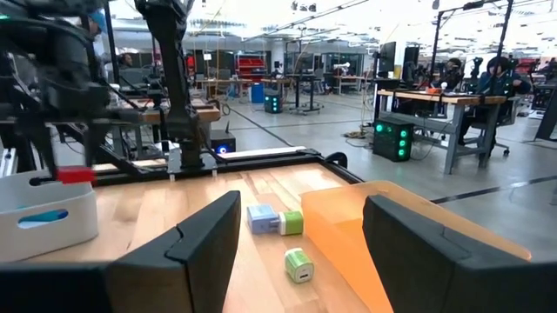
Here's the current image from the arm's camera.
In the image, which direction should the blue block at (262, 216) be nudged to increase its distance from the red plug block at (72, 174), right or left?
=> right
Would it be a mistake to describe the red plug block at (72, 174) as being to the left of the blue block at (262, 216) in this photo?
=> no
